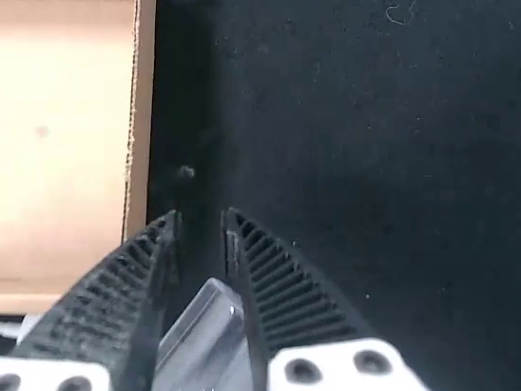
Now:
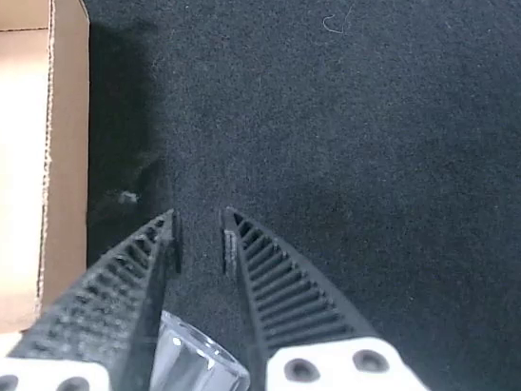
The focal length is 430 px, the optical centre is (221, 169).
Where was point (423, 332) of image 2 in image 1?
[447, 316]
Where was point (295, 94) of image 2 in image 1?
[351, 84]
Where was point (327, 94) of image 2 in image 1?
[383, 86]
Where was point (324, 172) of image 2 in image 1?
[372, 163]
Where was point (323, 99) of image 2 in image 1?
[379, 91]
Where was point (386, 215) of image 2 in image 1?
[426, 208]
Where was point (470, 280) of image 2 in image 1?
[496, 274]
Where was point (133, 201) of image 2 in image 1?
[191, 175]
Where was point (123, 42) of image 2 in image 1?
[187, 17]
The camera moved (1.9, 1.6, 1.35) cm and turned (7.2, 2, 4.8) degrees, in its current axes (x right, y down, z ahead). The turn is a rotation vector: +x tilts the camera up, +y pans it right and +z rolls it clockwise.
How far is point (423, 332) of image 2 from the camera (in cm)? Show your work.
Same point in image 1: (447, 316)
Lens distortion: small
With the camera's turn undone = (447, 316) rotated by (-7.2, -2, -4.8) degrees = (453, 356)
Shift in x = 453 - 423 = 30 px
Pixels from centre = 453 - 221 = 232 px
Depth = (focal length * move right - pixels from centre * move ahead) / shift = (430 * 1.9 - 232 * 1.35) / 30 = (817 - 313.2) / 30 = 503.8 / 30 = 16.8 cm
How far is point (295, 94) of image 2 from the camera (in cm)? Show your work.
Same point in image 1: (351, 84)
Lens distortion: small
With the camera's turn undone = (351, 84) rotated by (-7.2, -2, -4.8) degrees = (328, 130)
Shift in y = 130 - 94 = 36 px
Pixels from centre = 130 - 169 = -39 px
Depth = (focal length * move down - pixels from centre * move ahead) / shift = (430 * 1.6 - (-39) * 1.35) / 36 = (688 - (-52.65)) / 36 = 740.65 / 36 = 20.6 cm
